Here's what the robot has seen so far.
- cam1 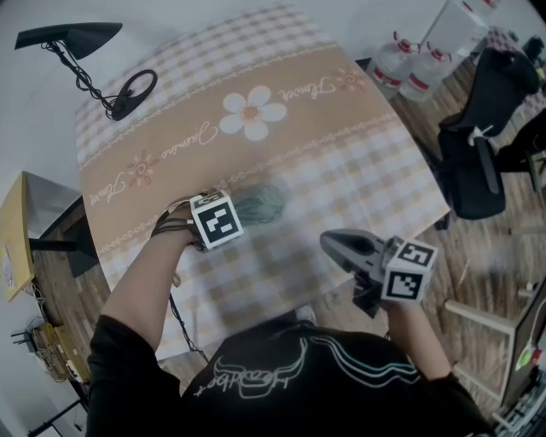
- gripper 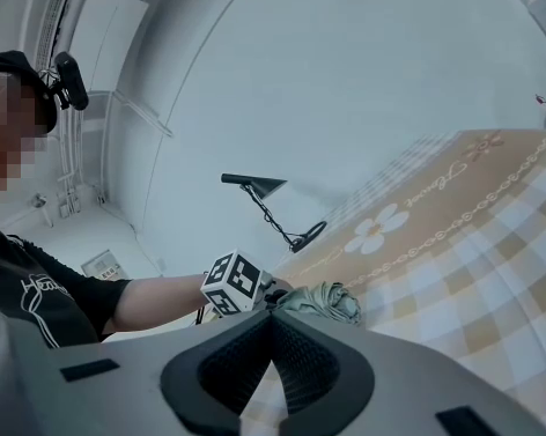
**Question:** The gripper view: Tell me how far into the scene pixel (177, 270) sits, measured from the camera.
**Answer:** I'd say 207.9 cm.

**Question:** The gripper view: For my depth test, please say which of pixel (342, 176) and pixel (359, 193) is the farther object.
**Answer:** Looks like pixel (342, 176).

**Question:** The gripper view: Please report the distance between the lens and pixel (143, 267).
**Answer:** Its depth is about 207.1 cm.

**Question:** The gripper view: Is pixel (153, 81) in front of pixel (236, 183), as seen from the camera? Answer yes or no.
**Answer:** No

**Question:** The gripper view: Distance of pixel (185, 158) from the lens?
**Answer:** It's roughly 130.9 cm from the lens.

